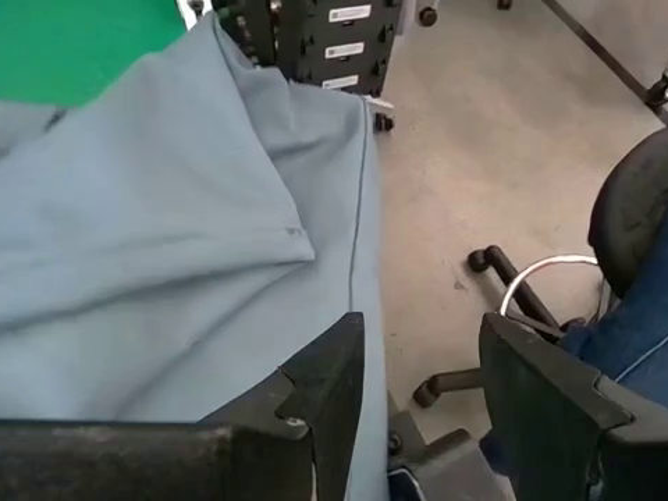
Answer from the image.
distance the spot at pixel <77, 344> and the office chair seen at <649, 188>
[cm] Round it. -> ~64 cm
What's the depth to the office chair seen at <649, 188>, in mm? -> ~545 mm
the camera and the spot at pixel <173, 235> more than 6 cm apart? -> yes
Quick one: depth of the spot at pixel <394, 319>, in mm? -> ~1122 mm
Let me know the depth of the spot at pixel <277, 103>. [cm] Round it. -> ~20 cm
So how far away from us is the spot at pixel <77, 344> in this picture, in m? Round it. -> ~0.15 m
